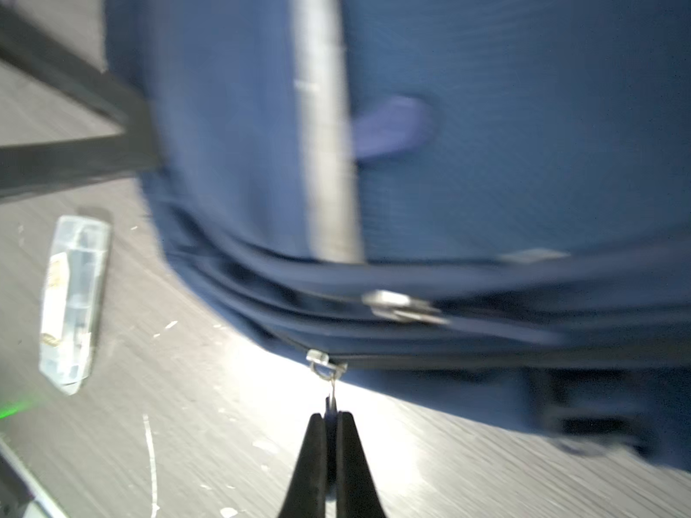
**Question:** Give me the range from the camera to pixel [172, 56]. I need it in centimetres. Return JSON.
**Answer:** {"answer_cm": 8.4}

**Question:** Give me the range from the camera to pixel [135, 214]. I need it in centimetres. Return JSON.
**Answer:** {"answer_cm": 23.2}

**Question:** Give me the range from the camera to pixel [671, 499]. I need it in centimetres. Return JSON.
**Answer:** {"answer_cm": 15.7}

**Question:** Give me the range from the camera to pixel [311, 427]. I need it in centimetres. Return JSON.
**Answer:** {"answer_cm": 8.2}

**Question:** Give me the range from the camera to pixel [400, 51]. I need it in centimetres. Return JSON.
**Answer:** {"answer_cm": 6.9}

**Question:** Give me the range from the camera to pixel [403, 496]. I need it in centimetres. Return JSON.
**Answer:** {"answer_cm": 18.6}

